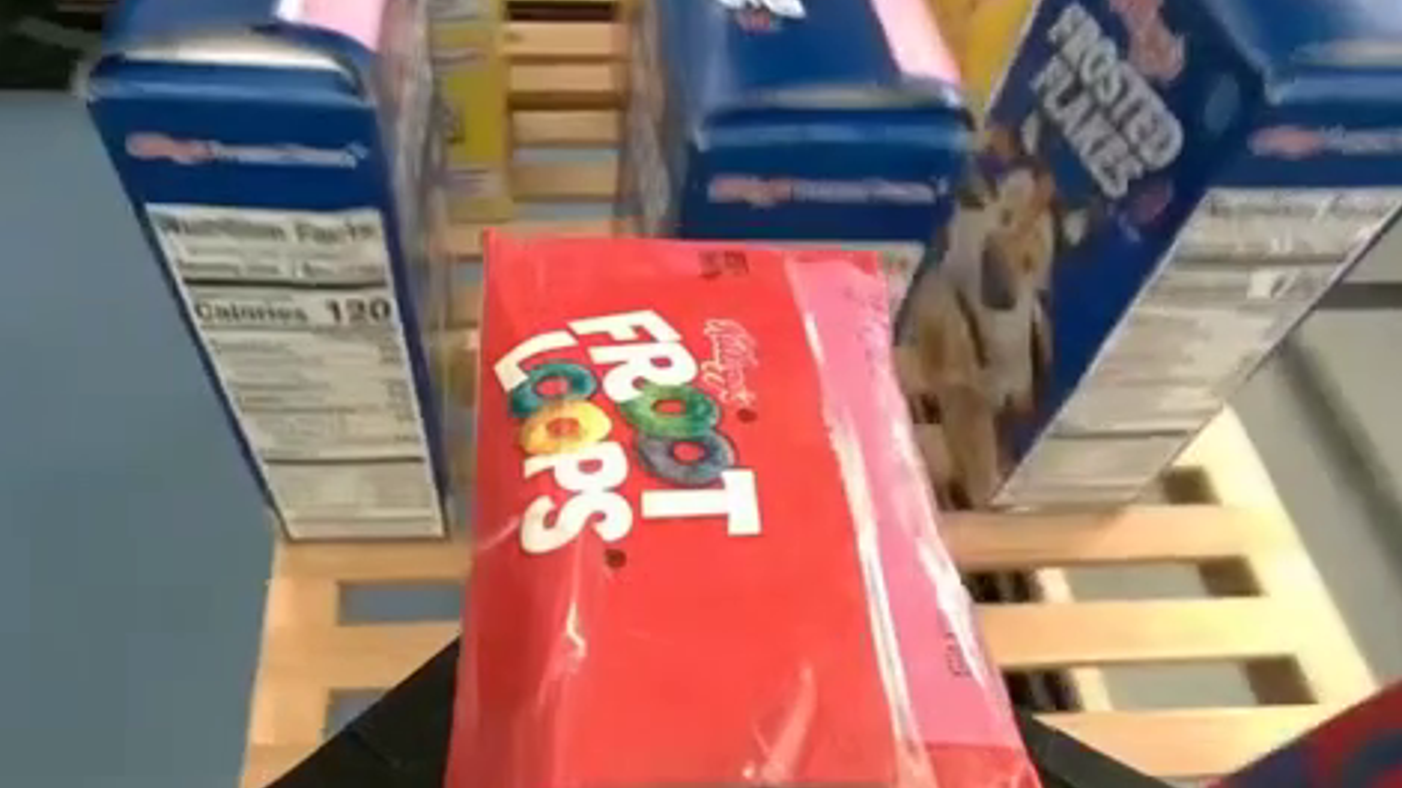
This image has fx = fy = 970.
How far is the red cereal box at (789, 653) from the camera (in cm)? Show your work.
Real size ≈ 3.8 cm
Edge pixels: (465, 631), (988, 667)
Apparent size = √((988 - 465)² + (667 - 631)²) = 524 px
Distance = focal length × real size / apparent size = 970 × 3.8 / 524 = 7.0 cm
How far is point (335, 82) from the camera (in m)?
0.134
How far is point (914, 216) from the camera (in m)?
0.143
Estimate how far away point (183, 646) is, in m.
0.396
